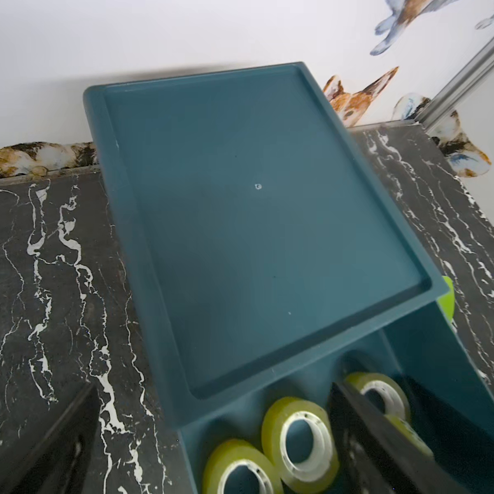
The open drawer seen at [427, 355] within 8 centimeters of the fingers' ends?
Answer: No
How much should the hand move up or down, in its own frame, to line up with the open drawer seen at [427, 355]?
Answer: 7.1 centimeters down
